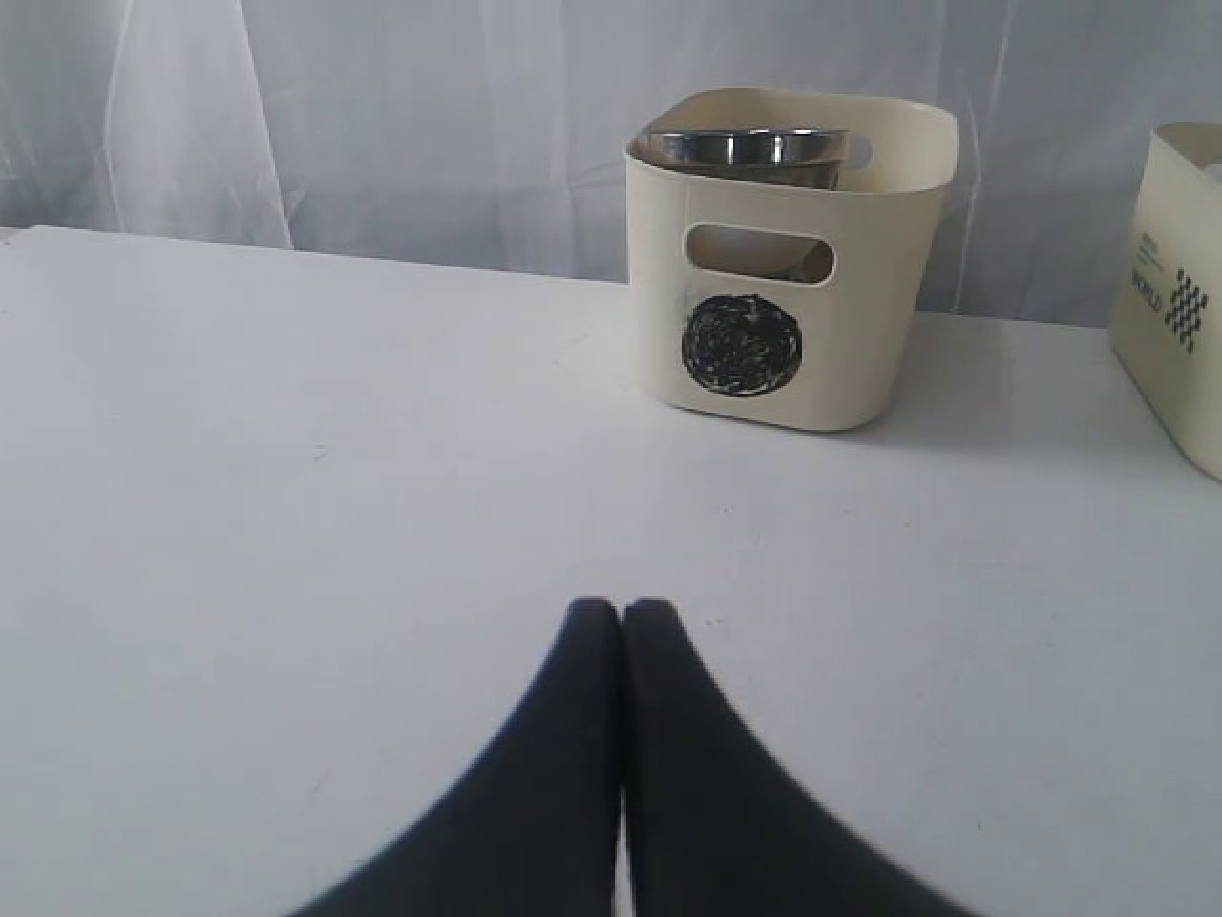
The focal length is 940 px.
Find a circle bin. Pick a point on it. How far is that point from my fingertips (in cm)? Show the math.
Where the fingertips would meet: pixel (620, 666), depth ≈ 12.0 cm
Circle bin: pixel (749, 339), depth ≈ 57.1 cm
Forward = object depth - fingertip depth = 57.1 - 12.0 = 45.1 cm
Right of the fingertips ≈ 8.5 cm
Down from the fingertips ≈ -7.9 cm
Total distance = √(forward² + right² + down²) = √(45.1² + 8.5² + (-7.9)²) = 46.6 cm
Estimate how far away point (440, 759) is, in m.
0.350
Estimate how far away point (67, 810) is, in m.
0.326
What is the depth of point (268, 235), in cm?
95.2
